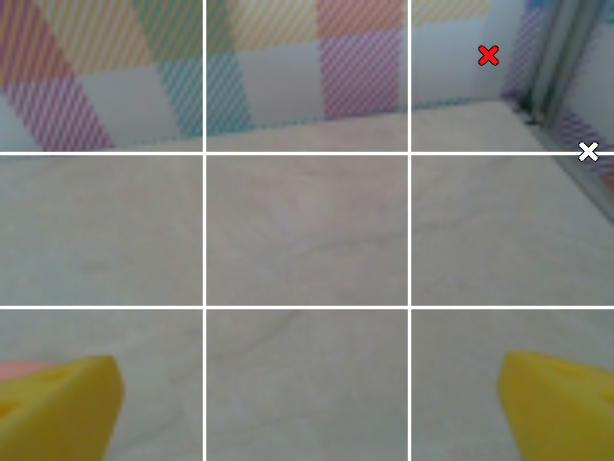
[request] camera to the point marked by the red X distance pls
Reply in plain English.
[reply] Approximately 420 millimetres.
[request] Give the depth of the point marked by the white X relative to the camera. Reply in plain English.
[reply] About 391 millimetres from the camera.
